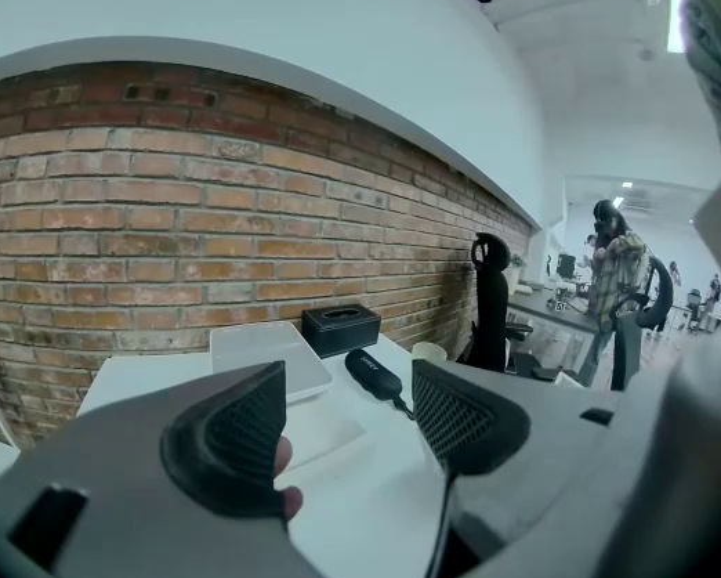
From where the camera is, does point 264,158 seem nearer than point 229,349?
No

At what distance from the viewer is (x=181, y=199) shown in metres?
0.334

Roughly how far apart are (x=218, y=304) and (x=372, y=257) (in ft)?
1.578

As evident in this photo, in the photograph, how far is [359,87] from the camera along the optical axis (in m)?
0.349

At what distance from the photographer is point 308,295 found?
1.943 ft

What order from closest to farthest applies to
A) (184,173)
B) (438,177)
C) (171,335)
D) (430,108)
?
1. (184,173)
2. (171,335)
3. (430,108)
4. (438,177)

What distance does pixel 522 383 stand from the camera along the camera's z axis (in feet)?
0.201

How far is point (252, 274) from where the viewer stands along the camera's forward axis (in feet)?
1.577

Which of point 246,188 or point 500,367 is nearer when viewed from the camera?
point 246,188

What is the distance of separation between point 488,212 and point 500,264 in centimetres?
59.4

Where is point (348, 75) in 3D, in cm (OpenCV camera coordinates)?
(-2.0, -47.4, 32.4)

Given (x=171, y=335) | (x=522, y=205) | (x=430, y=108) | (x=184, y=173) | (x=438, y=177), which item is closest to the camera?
(x=184, y=173)

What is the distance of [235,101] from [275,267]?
42.7cm

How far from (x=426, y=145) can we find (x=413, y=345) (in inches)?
33.99

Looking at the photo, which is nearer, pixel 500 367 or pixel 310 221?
pixel 310 221

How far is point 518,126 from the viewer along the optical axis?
99.8 centimetres

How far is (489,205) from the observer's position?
3.820 feet

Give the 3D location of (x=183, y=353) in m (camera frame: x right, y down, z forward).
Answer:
(-0.443, 0.176, 0.422)

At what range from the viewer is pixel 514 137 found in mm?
962

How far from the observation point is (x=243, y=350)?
379 millimetres

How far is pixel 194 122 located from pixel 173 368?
560mm

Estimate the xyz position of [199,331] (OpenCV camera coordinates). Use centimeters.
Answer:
(-39.6, 11.5, 43.7)

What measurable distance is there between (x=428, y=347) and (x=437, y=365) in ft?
1.376
